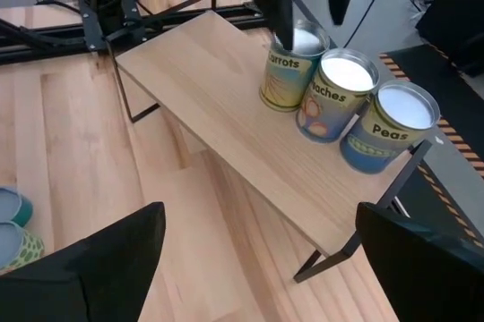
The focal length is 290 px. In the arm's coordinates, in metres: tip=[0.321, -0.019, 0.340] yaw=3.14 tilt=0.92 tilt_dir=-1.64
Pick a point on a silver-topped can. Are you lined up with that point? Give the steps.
Silver-topped can: pixel (290, 63)
Going straight down, the gripper lands at: (220, 308)
Gap right in the picture ≈ 0.065 m
Gap up in the picture ≈ 0.238 m
Picture right, in the arm's axes = (cos(yaw), sin(yaw)) = (cos(3.14), sin(3.14)) = (-1.000, 0.002)
Picture up, in the arm's axes = (-sin(yaw), cos(yaw)) = (-0.002, -1.000)
Move = gap right · picture right + gap up · picture up = 0.065 · (-1.000, 0.002) + 0.238 · (-0.002, -1.000) = (-0.065, -0.238) m
Goal = tip + move = (0.321, -0.019) + (-0.065, -0.238) = (0.256, -0.257) m
Distance to move = √((-0.065)² + (-0.238)²) = 0.247 m
Lined up (within 0.02 m)? 0.247 ≥ 0.02, so no
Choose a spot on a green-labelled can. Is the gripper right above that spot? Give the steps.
Green-labelled can: pixel (4, 247)
Going straight down, the gripper lands at: (220, 308)
Gap right in the picture ≈ -0.281 m
Gap up in the picture ≈ 0.060 m
Picture right, in the arm's axes = (cos(yaw), sin(yaw)) = (cos(3.14), sin(3.14)) = (-1.000, 0.002)
Picture up, in the arm's axes = (-sin(yaw), cos(yaw)) = (-0.002, -1.000)
Move = gap right · picture right + gap up · picture up = -0.281 · (-1.000, 0.002) + 0.060 · (-0.002, -1.000) = (0.281, -0.061) m
Goal = tip + move = (0.321, -0.019) + (0.281, -0.061) = (0.602, -0.080) m
Distance to move = √(0.281² + (-0.061)²) = 0.288 m
Lined up (within 0.02 m)? 0.288 ≥ 0.02, so no
